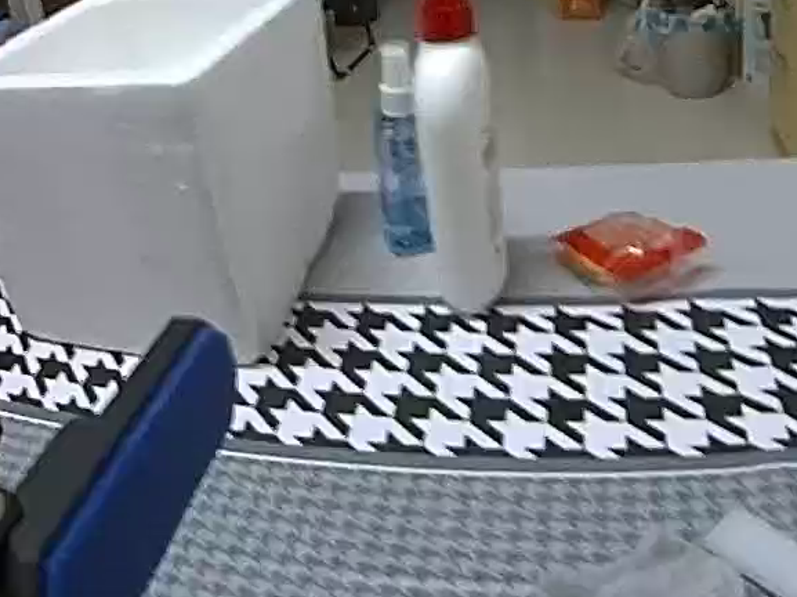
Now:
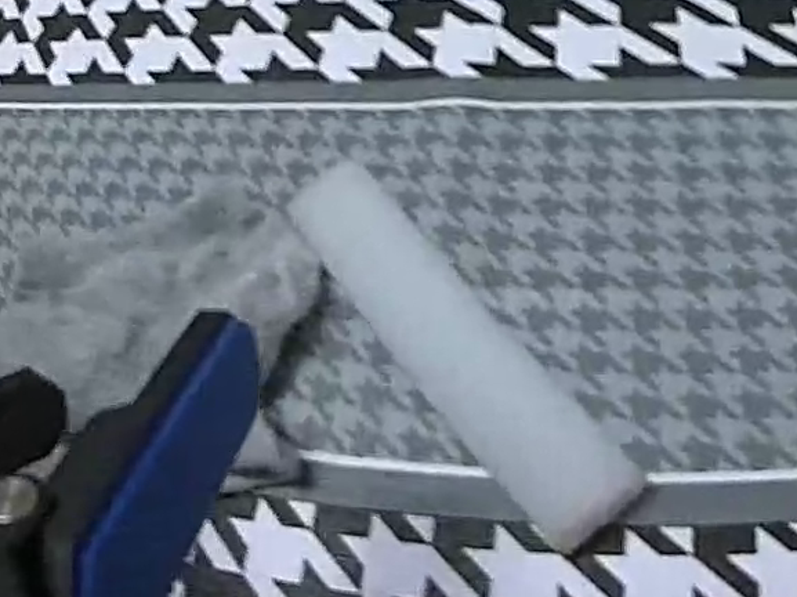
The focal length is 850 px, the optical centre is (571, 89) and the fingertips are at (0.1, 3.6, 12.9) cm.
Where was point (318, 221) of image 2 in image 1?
[727, 545]
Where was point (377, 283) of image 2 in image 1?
[780, 576]
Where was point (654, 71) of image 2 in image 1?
out of view
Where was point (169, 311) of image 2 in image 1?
out of view
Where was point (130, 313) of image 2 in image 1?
out of view
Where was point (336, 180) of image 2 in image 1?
[732, 519]
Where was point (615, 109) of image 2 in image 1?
out of view
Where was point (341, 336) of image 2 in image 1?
out of view
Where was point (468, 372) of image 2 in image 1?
out of view
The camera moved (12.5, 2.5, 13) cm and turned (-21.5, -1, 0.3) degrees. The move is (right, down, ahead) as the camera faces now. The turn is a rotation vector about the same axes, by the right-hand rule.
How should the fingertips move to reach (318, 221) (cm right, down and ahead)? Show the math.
In image 1: (727, 545)
Lens distortion: too large to triangulate
Estimated depth ≈ 19.0 cm
Right of the camera ≈ -5.9 cm
Down from the camera ≈ 3.1 cm
Offset = (right, down, depth) - fingertips = (-5.9, 3.1, 19.0) - (0.1, 3.6, 12.9) = (-6.0, -0.5, 6.1) cm
Between the fingers? no
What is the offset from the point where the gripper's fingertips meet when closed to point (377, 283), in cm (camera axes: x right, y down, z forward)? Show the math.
In image 1: (780, 576)
Lens distortion: too large to triangulate
Estimated depth ≈ 17.6 cm
Right of the camera ≈ -4.2 cm
Down from the camera ≈ 4.2 cm
Offset = (right, down, depth) - fingertips = (-4.2, 4.2, 17.6) - (0.1, 3.6, 12.9) = (-4.3, 0.6, 4.7) cm
Between the fingers? no
